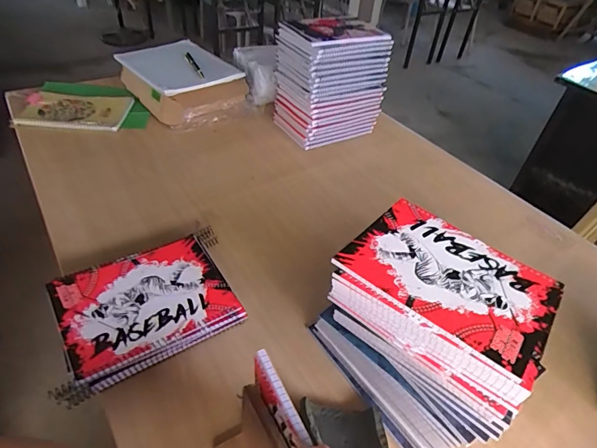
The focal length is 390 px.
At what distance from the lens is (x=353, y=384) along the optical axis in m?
0.494

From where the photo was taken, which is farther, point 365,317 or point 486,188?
point 486,188

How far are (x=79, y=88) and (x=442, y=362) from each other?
115.2cm

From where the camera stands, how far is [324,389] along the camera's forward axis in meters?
0.486

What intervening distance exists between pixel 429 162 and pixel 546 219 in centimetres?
26.0

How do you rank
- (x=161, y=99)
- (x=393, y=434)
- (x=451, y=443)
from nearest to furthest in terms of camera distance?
(x=451, y=443)
(x=393, y=434)
(x=161, y=99)

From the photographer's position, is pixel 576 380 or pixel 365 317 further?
pixel 576 380

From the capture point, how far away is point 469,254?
0.439m

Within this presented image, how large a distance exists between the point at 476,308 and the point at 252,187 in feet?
1.750

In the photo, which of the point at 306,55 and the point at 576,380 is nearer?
the point at 576,380

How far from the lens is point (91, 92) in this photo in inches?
43.09

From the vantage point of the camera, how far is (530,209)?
2.679 feet

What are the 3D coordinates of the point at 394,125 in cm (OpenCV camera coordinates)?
(24.5, -25.2, 101.0)

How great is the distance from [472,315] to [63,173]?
803mm

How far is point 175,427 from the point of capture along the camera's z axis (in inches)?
17.08

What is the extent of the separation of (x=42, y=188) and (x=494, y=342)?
822 millimetres

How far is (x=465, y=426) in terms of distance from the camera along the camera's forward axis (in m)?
0.387

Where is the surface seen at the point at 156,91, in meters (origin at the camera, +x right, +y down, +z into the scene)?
(-0.344, -0.320, 0.955)

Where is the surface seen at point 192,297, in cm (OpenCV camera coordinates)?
(-14.0, 9.6, 52.1)

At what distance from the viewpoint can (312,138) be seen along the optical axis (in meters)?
0.918

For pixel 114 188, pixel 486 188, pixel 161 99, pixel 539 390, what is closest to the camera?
pixel 539 390

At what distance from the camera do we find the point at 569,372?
1.741 ft

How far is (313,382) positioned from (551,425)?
292 millimetres
